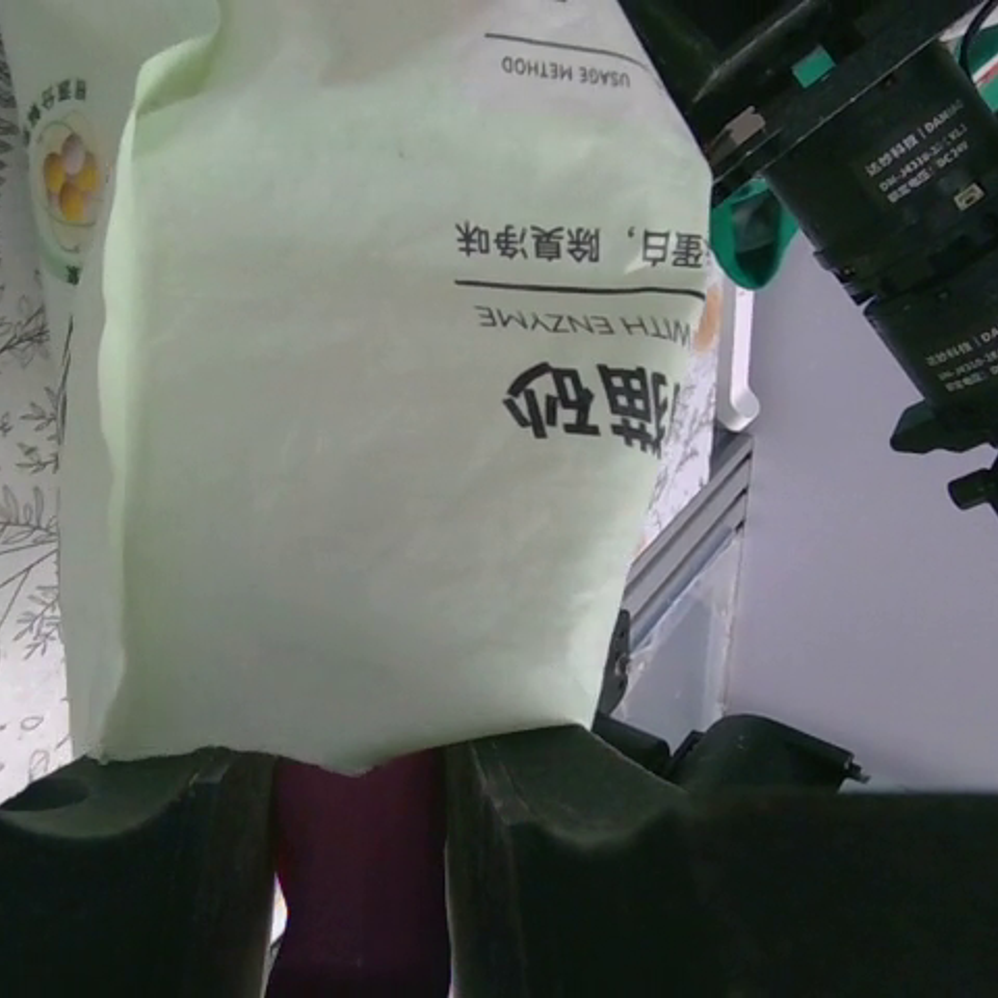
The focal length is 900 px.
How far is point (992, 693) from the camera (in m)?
0.643
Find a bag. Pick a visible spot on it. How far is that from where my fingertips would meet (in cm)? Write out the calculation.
Where the fingertips would meet: pixel (365, 621), depth ≈ 14.9 cm
Bag: pixel (408, 181), depth ≈ 10.7 cm
Ahead = object depth − fingertip depth = 10.7 − 14.9 = -4.2 cm
Right of the fingertips ≈ 0.6 cm
Down from the fingertips ≈ -5.8 cm
Straight-line distance = √(ahead² + right² + down²) = √((-4.2)² + 0.6² + (-5.8)²) = 7.2 cm
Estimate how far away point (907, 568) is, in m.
0.643
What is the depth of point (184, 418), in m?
0.102
